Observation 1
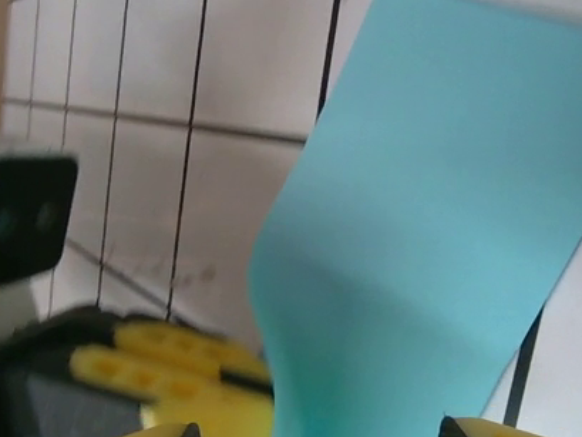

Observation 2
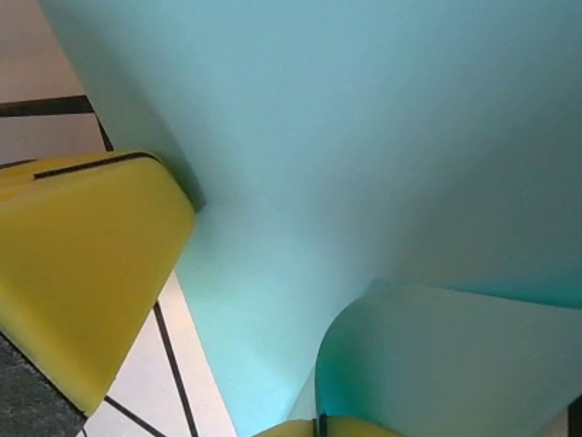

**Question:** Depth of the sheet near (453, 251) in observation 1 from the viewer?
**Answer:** about 170 mm

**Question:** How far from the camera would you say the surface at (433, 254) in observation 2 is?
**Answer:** about 72 mm

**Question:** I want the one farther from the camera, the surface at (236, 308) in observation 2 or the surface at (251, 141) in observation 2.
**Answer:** the surface at (236, 308) in observation 2

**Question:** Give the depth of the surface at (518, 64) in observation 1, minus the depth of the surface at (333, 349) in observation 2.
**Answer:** 63 mm

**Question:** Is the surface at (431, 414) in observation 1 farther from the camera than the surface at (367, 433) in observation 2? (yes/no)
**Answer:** yes

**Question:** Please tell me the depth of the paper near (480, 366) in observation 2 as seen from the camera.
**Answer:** about 72 mm

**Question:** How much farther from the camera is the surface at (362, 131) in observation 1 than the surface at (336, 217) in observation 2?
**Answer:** 119 mm

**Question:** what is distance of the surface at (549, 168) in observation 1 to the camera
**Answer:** about 148 mm

